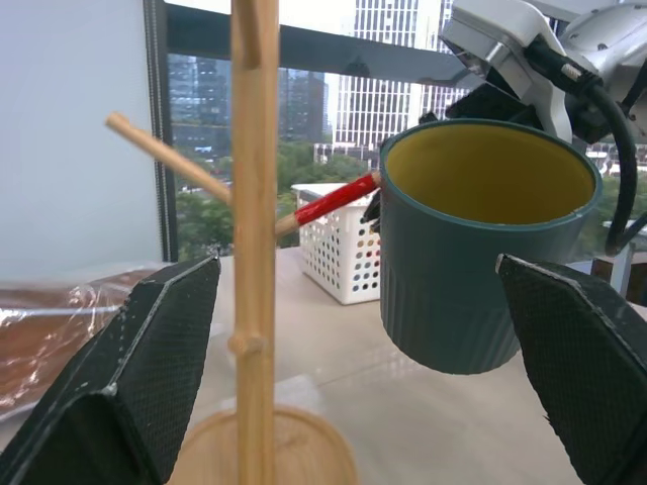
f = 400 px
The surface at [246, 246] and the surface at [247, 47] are 85 millimeters apart.
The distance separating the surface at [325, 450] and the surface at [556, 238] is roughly 214 millimeters.
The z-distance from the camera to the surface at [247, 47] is 160 millimeters.
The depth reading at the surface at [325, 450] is 275 millimeters.
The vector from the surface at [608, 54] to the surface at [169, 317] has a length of 262 millimeters.
